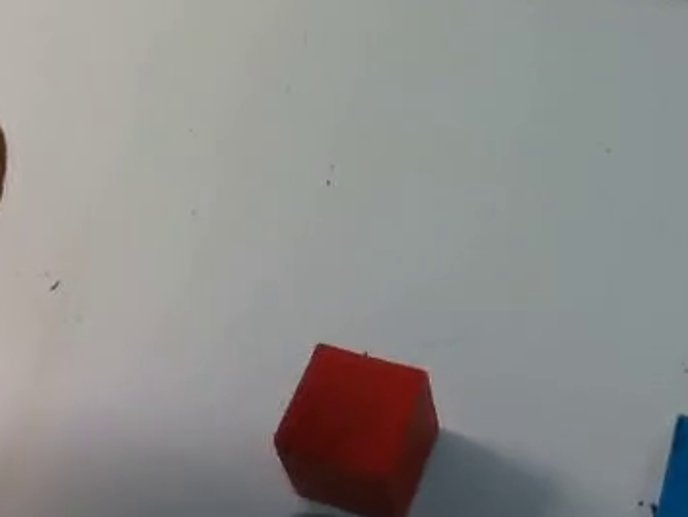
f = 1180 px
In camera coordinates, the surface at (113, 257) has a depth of 23.9 inches.
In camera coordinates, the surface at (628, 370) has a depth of 20.4 inches.
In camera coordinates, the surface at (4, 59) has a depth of 27.9 inches.
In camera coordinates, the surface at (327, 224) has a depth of 23.5 inches.
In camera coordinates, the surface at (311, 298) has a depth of 22.5 inches.
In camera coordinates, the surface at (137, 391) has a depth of 21.9 inches.
